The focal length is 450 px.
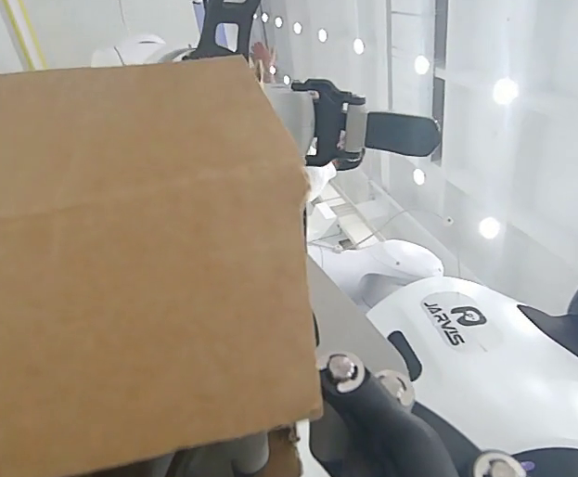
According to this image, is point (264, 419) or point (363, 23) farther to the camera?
point (363, 23)

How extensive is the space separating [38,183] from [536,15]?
5361mm

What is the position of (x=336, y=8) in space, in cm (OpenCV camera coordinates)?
(70.1, -340.3, 663.5)

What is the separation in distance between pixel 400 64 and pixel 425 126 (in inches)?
251.00

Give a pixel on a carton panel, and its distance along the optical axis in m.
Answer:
(36, 302), 0.060 m

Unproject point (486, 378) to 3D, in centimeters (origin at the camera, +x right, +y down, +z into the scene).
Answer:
(18.1, 12.8, 39.9)

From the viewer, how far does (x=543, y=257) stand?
4.830 metres

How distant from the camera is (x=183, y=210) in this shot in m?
0.066

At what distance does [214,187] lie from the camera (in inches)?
2.66

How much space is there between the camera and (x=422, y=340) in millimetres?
448

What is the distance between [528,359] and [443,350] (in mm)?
83

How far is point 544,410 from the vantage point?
38.3cm

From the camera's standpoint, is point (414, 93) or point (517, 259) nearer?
point (517, 259)

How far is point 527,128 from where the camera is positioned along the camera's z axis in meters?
4.704

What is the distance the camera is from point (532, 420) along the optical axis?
37.7cm

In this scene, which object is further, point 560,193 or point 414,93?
point 414,93

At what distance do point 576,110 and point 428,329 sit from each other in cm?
478.4

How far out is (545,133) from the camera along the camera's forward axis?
4546 millimetres
